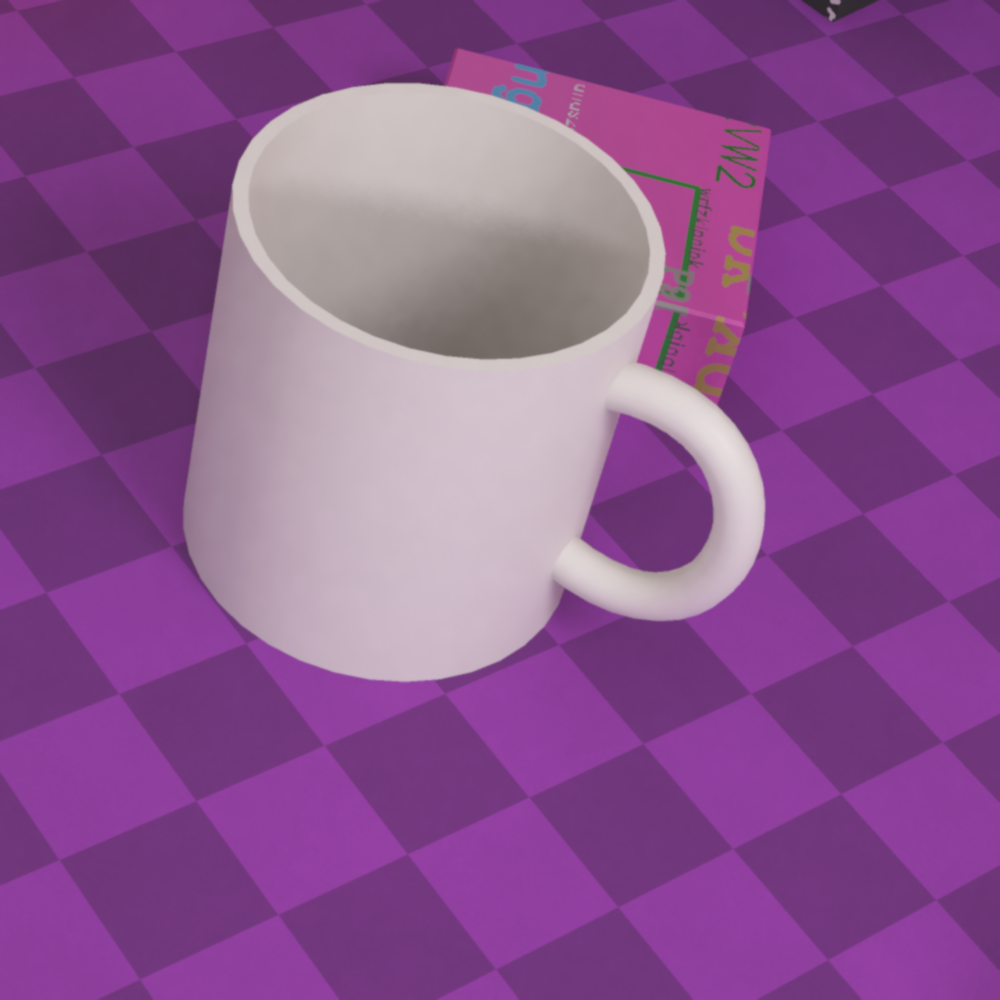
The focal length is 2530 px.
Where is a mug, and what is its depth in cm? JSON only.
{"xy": [421, 455], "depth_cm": 46.9}
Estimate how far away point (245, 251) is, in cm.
46.6
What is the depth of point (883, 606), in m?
0.557
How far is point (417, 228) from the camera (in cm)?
53.4
